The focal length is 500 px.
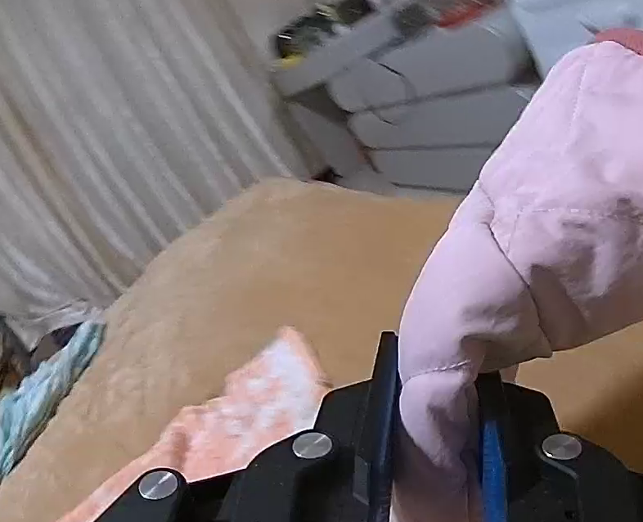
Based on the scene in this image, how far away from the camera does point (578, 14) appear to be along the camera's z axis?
0.87 metres

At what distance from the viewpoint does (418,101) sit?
156.4 cm

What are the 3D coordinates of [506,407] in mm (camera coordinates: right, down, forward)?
(33, 28, 85)

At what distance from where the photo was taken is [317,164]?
2811mm

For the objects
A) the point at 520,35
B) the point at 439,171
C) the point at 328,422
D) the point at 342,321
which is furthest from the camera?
the point at 439,171

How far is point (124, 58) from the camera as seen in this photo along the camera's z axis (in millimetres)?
2348

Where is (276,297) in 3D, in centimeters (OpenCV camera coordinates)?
(-6.3, 5.0, 69.0)

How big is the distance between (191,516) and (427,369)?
0.05 m

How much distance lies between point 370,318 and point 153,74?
238.0cm

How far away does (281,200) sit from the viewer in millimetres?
1154

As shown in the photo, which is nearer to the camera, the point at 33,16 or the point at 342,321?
the point at 342,321

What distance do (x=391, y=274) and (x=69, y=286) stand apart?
94.45 inches

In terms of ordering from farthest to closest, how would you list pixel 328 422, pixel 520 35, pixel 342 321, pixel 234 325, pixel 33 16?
pixel 33 16, pixel 520 35, pixel 234 325, pixel 342 321, pixel 328 422

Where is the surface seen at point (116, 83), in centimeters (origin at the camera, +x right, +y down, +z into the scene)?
(-111.4, -88.3, 236.5)

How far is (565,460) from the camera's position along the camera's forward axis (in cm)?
6.8

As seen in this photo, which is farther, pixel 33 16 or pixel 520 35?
pixel 33 16

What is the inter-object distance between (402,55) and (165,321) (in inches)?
42.28

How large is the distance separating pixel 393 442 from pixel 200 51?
8.928 ft

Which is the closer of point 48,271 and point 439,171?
point 439,171

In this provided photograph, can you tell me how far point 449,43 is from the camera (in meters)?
1.25

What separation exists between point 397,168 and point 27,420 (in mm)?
1659

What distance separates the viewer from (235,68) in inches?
100.33

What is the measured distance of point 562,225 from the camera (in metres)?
0.08
